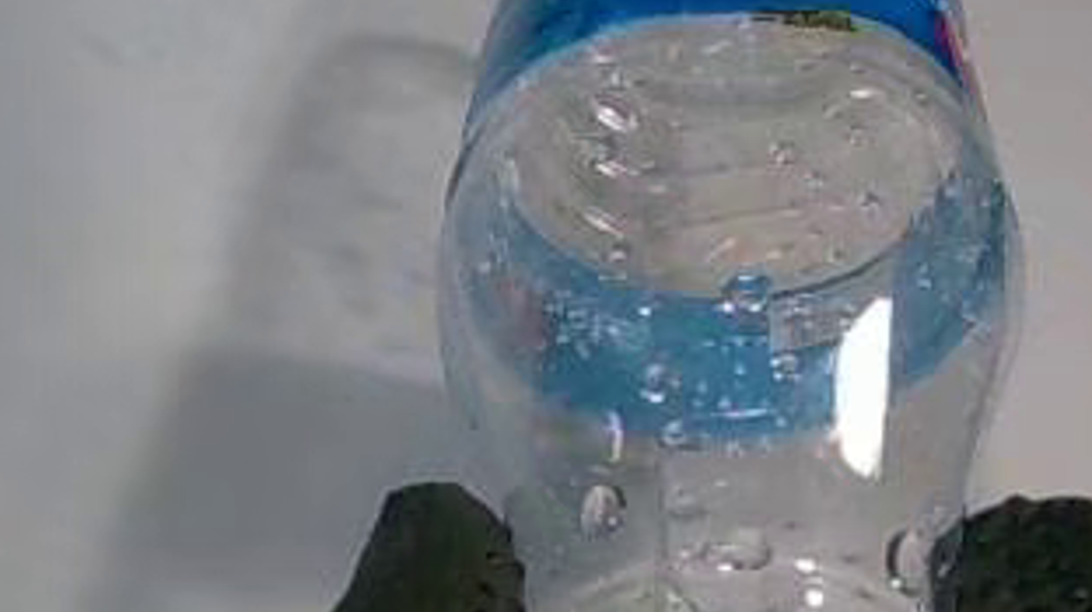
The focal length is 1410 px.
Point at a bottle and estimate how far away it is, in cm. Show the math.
Location: (733, 232)
Endpoints: (453, 382), (992, 382)
Span in pixels = 992 - 453 = 539 px
Physical span: about 4.3 cm
Depth = focal length * physical span / span in pixels = 1410 * 4.3 / 539 = 11.2 cm
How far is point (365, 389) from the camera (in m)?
0.17
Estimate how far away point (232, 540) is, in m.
0.15
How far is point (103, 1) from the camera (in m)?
0.19
